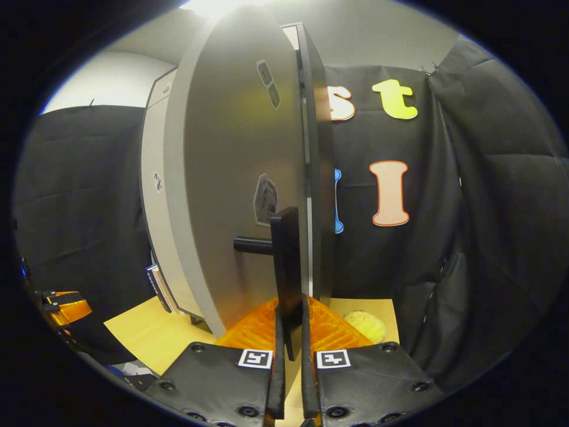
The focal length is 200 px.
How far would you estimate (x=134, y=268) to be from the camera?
0.78 meters

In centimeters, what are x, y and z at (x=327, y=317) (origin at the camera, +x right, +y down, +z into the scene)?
(2.5, 7.2, 9.8)

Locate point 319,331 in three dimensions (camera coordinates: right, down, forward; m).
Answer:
(0.018, 0.073, 0.084)

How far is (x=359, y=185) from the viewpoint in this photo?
0.72 meters

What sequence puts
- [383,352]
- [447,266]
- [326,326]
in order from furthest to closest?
[447,266]
[326,326]
[383,352]

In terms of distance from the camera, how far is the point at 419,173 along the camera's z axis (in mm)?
645

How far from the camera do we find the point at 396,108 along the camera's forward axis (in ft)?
2.04

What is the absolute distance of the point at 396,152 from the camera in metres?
0.66

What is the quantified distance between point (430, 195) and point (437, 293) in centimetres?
51.2

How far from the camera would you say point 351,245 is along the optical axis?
772mm

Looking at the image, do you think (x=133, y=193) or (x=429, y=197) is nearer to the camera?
(x=429, y=197)

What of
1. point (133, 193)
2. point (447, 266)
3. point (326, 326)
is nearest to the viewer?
point (326, 326)

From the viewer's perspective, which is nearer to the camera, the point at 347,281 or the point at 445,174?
the point at 445,174

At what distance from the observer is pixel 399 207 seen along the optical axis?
69.2 cm

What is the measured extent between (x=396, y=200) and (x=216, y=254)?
77.6cm

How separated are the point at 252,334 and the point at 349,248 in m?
0.76

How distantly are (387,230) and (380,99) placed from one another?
0.68 meters

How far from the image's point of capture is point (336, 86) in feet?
2.23

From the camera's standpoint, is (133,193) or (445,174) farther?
(133,193)

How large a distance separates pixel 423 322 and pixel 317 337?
97.8 centimetres

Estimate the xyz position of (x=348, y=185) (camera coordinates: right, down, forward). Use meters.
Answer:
(0.257, -0.131, 0.735)

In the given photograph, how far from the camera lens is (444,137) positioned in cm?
55.7

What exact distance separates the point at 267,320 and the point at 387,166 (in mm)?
782
